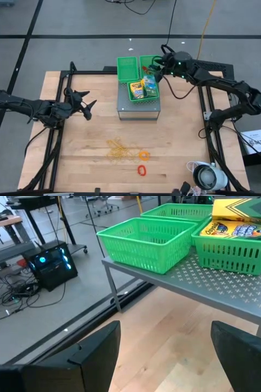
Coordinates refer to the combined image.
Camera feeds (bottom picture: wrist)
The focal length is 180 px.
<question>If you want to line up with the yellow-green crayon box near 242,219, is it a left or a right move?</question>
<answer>I'd say right.</answer>
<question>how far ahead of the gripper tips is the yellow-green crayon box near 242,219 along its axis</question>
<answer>Something like 209 mm.</answer>
